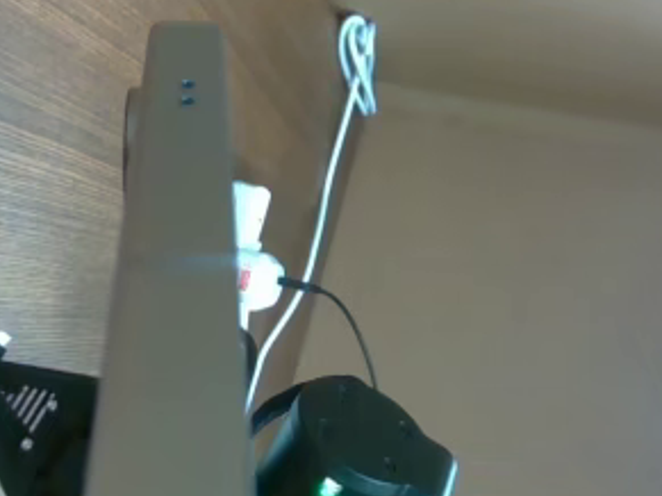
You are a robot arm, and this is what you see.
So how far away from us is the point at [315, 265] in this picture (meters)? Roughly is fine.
The point at [315, 265] appears at a camera distance of 0.97 meters.
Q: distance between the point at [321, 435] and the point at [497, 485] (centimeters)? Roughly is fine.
The estimated distance from the point at [497, 485] to the point at [321, 435] is 74 centimeters.
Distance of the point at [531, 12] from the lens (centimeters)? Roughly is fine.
The distance between the lens and the point at [531, 12] is 72 centimeters.
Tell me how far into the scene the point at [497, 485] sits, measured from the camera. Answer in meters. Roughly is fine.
The depth of the point at [497, 485] is 0.96 meters.
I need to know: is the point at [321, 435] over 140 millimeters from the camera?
yep
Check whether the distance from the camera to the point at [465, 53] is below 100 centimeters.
yep
